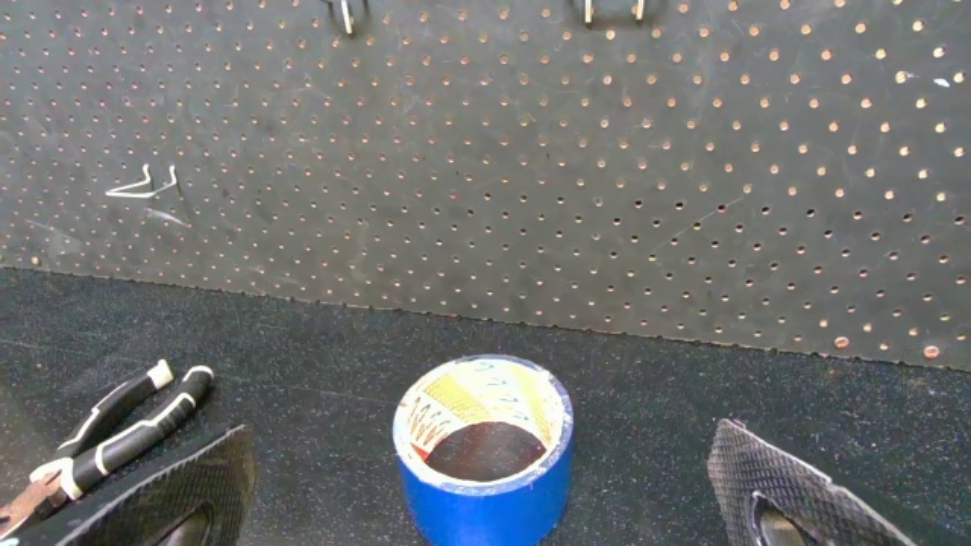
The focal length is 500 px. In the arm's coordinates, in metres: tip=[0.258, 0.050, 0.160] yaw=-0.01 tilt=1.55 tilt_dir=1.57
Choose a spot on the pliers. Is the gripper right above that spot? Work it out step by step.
Pliers: at (105, 445)
Going straight down, the gripper lands: below the image
Gap right in the image: about -0.230 m
Gap up in the image: about 0.124 m
Image right, in the arm's axes = (cos(yaw), sin(yaw)) = (cos(-0.01), sin(-0.01)) = (1.000, -0.010)
Image up, in the arm's axes = (-sin(yaw), cos(yaw)) = (0.010, 1.000)
Move = gap right * image right + gap up * image up = -0.230 * (1.000, -0.010) + 0.124 * (0.010, 1.000) = (-0.229, 0.126) m
Target = tip + move = (0.258, 0.050) + (-0.229, 0.126) = (0.029, 0.176) m
Length of the move = sqrt((-0.229)^2 + 0.126^2) = 0.261 m
Lined up (within 0.02 m)? 0.261 >= 0.02, so no
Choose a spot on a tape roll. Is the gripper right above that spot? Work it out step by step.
Tape roll: at (484, 449)
Going straight down, the gripper lands: below the image
Gap right in the image: about -0.008 m
Gap up in the image: about 0.129 m
Image right, in the arm's axes = (cos(yaw), sin(yaw)) = (cos(-0.01), sin(-0.01)) = (1.000, -0.010)
Image up, in the arm's axes = (-sin(yaw), cos(yaw)) = (0.010, 1.000)
Move = gap right * image right + gap up * image up = -0.008 * (1.000, -0.010) + 0.129 * (0.010, 1.000) = (-0.007, 0.129) m
Target = tip + move = (0.258, 0.050) + (-0.007, 0.129) = (0.251, 0.179) m
Length of the move = sqrt((-0.007)^2 + 0.129^2) = 0.129 m
Lined up (within 0.02 m)? 0.129 >= 0.02, so no
